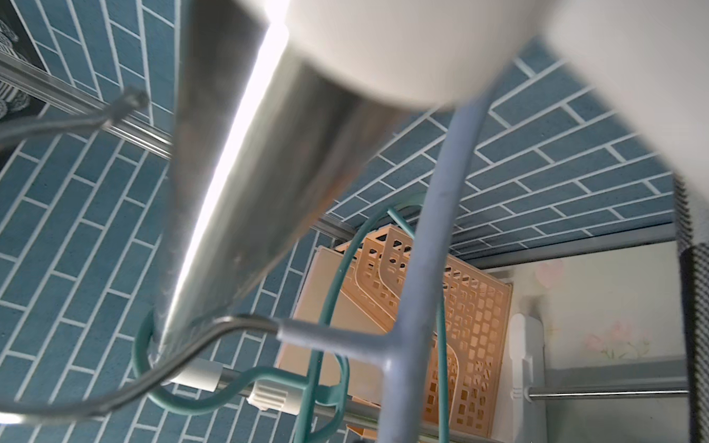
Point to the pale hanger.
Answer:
(409, 305)

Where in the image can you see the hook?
(26, 406)

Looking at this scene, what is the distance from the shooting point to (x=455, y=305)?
0.581 m

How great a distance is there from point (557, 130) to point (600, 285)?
0.252 meters

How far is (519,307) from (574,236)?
0.144 m

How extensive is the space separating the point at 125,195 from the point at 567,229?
0.781 meters

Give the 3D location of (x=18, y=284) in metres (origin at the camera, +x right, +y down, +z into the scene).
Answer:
(-0.535, 0.097, 0.594)

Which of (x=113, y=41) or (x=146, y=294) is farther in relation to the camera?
(x=146, y=294)

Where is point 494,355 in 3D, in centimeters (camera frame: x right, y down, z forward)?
(24.2, 21.6, 58.5)

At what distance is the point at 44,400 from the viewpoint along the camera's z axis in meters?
0.571

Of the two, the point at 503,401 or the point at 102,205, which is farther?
the point at 102,205

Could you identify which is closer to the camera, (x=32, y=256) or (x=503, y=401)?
(x=503, y=401)

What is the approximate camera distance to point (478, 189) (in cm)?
54.3

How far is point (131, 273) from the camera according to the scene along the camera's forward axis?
663 millimetres

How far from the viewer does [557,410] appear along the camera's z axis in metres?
0.476

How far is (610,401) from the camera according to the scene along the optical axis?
425mm

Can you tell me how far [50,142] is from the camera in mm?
658

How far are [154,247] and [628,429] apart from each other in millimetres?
788

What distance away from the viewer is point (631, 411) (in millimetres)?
402
